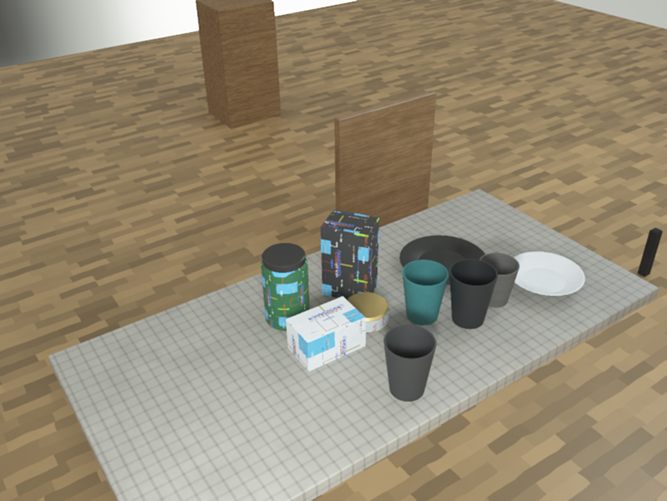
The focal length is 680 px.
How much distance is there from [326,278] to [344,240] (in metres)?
0.104

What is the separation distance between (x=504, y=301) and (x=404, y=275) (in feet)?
0.689

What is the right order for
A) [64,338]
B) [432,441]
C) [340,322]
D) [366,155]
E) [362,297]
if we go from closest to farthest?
[340,322] < [362,297] < [432,441] < [64,338] < [366,155]

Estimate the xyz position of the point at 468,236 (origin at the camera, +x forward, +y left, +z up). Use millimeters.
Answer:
(1516, -299, 31)

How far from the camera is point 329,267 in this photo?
4.275 ft

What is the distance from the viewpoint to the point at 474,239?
1.507 metres

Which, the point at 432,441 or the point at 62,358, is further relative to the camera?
the point at 432,441

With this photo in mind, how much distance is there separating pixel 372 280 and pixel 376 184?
4.868ft

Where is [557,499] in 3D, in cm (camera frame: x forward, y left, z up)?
(182.7, -60.0, -66.7)

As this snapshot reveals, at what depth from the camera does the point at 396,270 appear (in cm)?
141.4

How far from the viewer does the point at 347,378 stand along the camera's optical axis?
115.4 cm

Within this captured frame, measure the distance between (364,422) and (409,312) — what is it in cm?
26.1

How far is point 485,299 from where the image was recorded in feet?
3.978

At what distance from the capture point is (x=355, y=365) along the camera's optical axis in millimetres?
1181

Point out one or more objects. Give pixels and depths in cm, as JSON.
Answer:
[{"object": "plate", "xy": [549, 274], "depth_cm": 138.8}, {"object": "box", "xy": [349, 254], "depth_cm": 126.9}, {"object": "can", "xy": [371, 310], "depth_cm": 125.0}, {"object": "cup", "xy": [502, 280], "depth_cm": 126.0}]

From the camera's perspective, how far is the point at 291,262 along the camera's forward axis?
1184mm

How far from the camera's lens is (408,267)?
4.138ft
